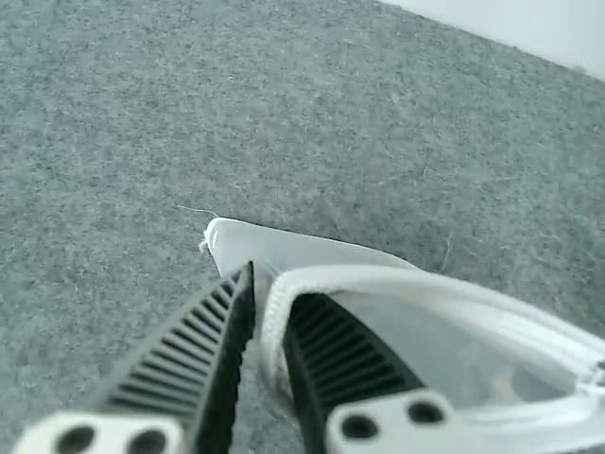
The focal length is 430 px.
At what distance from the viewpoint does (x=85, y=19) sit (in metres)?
0.354

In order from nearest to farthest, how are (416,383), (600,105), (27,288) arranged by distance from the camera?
(416,383) → (27,288) → (600,105)

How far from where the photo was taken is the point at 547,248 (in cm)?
32.2

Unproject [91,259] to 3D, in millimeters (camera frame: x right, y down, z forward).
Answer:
(-139, 18, 283)

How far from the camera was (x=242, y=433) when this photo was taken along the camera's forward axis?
25.9cm

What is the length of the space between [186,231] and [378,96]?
19.5 centimetres

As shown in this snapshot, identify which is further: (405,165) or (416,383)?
(405,165)

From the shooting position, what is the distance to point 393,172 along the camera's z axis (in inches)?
13.14

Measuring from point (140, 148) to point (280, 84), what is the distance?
12.4 cm

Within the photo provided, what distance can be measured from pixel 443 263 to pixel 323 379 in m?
0.241

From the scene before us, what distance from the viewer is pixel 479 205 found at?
32.7 cm

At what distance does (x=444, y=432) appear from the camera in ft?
0.231

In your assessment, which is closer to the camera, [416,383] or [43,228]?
[416,383]

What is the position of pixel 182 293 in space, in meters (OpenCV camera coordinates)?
(-0.078, 0.041, 0.281)

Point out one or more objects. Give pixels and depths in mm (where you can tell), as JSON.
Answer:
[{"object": "pouch", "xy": [443, 331]}, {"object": "grey mat", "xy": [189, 104], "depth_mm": 336}]

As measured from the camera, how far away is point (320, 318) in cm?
10.7

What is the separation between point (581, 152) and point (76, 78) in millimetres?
413

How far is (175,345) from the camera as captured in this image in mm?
96
